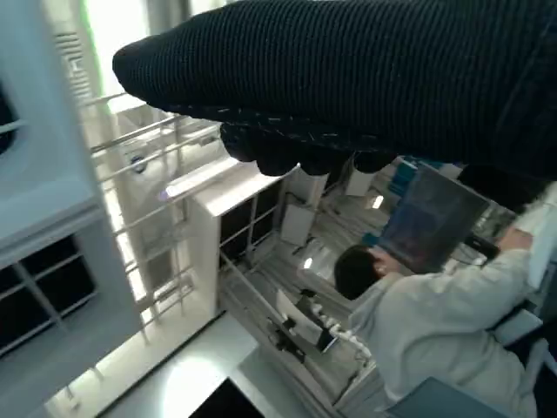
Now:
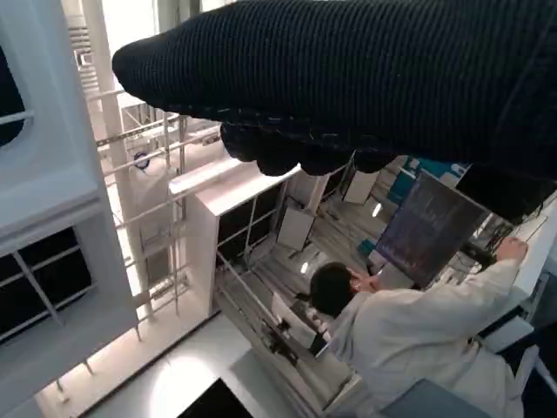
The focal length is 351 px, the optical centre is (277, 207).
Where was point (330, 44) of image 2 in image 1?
on the gripper
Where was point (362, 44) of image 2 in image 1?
on the gripper
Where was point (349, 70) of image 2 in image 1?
on the gripper
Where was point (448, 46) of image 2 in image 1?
on the gripper
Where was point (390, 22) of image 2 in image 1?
on the gripper
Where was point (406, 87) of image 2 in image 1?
on the gripper
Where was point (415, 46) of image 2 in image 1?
on the gripper
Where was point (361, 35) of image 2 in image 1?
on the gripper
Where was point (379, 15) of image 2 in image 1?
on the gripper
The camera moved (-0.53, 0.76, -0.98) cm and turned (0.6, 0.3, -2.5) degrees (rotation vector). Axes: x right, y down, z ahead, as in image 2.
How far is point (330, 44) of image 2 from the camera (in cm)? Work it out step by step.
Same point in image 1: it moves with the camera, so can't triangulate
Estimated depth ≈ 6.0 cm
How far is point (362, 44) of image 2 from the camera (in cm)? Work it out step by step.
Same point in image 1: it moves with the camera, so can't triangulate
Estimated depth ≈ 5.8 cm
